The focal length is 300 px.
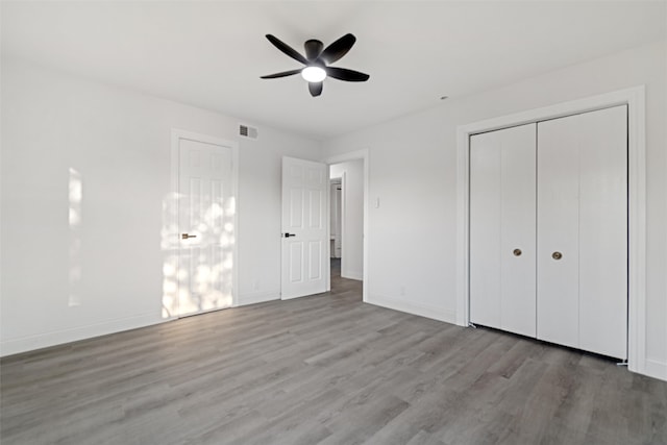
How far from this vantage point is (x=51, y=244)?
9.53 ft

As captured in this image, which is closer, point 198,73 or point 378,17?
point 378,17

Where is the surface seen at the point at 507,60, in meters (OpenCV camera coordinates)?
(1.57, -1.46, 2.74)

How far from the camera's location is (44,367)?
2.49 meters

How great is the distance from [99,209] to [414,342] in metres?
3.55

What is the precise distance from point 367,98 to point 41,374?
397 cm

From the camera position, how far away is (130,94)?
3.38m

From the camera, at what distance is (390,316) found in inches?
154

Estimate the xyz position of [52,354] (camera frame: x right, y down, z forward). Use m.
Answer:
(-2.53, 1.19, 2.72)

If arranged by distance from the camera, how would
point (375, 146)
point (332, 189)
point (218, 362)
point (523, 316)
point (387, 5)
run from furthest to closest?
point (332, 189) → point (375, 146) → point (523, 316) → point (218, 362) → point (387, 5)

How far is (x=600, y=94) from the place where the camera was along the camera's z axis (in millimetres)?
2680

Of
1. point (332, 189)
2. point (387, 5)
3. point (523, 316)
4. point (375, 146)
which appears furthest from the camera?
point (332, 189)

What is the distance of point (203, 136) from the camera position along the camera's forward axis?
3.95 m

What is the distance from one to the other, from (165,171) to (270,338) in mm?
2328

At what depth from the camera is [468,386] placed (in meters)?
2.25

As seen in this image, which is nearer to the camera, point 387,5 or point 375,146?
point 387,5

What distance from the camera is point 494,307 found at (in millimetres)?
3383

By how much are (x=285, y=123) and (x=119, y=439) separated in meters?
3.90

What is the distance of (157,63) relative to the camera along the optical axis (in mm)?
2793

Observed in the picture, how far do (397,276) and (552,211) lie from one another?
1983 millimetres

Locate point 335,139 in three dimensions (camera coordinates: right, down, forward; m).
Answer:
(0.03, -1.43, 5.18)

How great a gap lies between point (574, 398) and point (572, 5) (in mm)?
2685

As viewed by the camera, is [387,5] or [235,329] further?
[235,329]
